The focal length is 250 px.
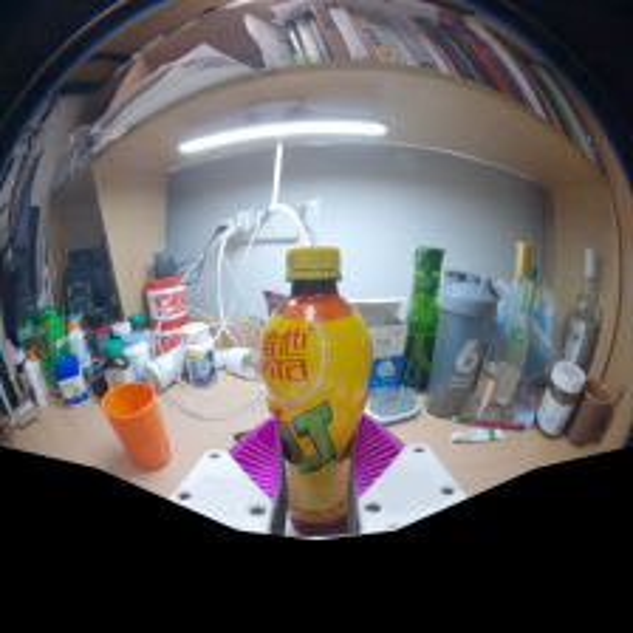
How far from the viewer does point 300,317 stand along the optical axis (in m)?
0.095

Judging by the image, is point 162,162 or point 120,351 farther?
point 162,162

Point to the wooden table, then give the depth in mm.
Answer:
(199, 447), 261 mm

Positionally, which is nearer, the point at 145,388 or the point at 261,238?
the point at 145,388

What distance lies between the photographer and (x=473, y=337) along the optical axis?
0.906 ft

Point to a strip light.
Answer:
(284, 134)

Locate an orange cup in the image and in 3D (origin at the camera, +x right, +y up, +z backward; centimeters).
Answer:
(137, 425), at (-18.5, -11.3, -18.0)

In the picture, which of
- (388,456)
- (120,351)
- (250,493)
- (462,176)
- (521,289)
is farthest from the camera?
(462,176)

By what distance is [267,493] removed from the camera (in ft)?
0.227

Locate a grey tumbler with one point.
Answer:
[464,343]

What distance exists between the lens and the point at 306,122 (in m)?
0.246

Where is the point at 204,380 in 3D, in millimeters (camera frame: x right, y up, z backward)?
(-199, -114, -393)

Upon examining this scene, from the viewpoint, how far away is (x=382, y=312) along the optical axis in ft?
1.214

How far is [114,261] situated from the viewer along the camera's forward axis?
1.229ft

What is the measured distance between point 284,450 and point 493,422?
0.350m

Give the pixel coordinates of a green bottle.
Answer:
(422, 317)

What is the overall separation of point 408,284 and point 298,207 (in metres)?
0.331

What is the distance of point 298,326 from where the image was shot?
94mm

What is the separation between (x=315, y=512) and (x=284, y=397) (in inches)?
3.85

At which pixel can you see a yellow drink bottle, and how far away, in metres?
(315,382), 0.093 metres

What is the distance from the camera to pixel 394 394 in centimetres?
36.2

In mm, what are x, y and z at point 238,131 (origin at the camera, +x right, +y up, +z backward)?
(-111, 258, -260)

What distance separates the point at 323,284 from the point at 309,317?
0.054 feet
